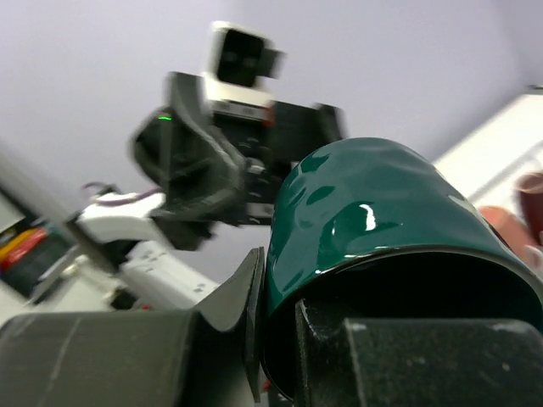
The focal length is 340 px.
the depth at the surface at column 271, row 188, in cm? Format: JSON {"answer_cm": 25.6}
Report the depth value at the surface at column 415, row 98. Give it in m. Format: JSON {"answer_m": 0.748}
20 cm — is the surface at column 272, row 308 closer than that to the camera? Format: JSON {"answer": true}
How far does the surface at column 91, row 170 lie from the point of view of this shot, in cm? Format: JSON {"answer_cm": 73.5}
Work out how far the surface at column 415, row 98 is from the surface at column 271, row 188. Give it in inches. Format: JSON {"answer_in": 24.8}
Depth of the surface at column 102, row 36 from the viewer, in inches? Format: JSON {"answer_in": 25.0}
